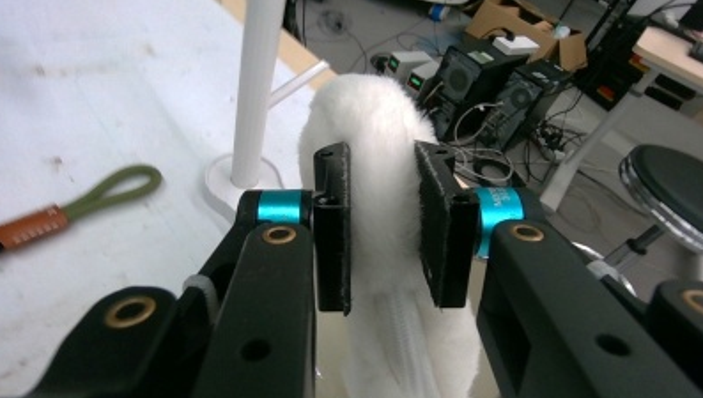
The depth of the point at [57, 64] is 34.5 cm.
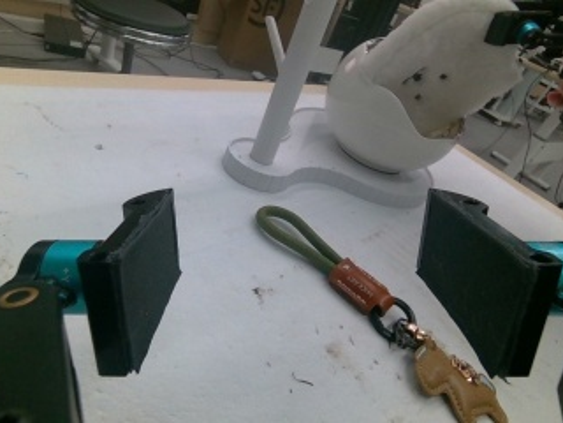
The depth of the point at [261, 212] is 26.2 cm.
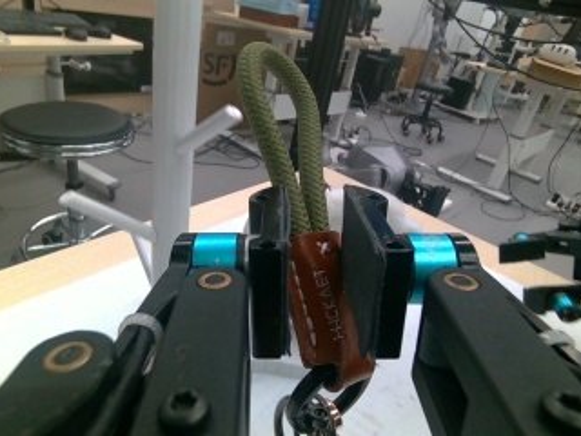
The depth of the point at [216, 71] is 252.8 cm.
